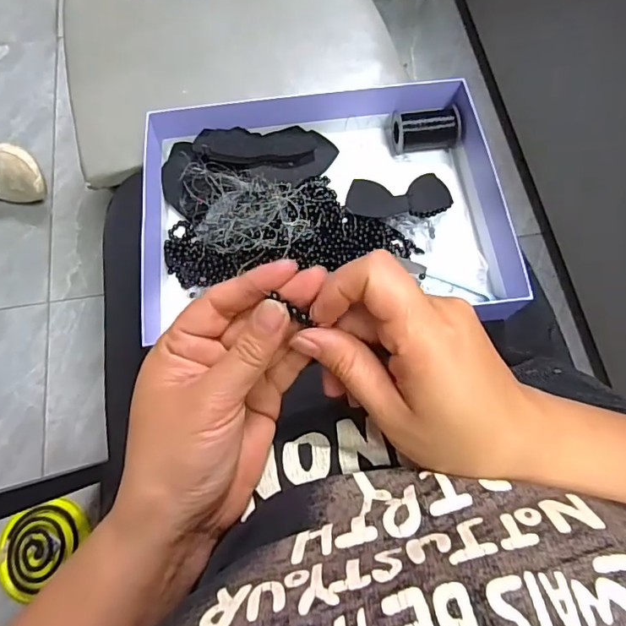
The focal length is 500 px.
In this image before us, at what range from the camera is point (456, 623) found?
17.8 cm

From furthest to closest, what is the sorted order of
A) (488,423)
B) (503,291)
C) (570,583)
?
(503,291) > (488,423) > (570,583)

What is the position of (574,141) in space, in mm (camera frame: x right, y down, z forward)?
(458, -302, 834)

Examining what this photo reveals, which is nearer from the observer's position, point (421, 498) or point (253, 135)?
point (421, 498)

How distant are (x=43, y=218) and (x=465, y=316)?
960 millimetres

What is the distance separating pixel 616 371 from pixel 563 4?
62.9 centimetres

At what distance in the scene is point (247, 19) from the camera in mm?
549

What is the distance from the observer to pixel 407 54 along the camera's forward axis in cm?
101.2

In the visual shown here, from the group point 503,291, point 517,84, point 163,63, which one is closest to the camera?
point 503,291

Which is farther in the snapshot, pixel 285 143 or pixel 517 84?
pixel 517 84

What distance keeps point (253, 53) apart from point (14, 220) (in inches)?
26.24

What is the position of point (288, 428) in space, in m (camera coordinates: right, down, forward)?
(-0.014, 0.061, 0.298)

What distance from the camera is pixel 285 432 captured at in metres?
0.296

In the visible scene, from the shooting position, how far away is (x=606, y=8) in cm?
73.2

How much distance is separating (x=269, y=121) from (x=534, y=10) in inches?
28.20

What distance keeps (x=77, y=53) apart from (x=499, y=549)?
62.5 cm

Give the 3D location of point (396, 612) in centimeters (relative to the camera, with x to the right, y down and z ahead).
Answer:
(2.7, 9.4, 18.3)

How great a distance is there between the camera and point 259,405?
271mm

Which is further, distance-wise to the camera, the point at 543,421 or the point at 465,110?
the point at 465,110

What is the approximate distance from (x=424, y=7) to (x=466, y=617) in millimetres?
1180

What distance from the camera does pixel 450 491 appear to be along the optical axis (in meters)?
0.222

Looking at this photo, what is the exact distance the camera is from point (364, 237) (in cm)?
44.2

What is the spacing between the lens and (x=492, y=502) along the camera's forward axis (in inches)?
8.46
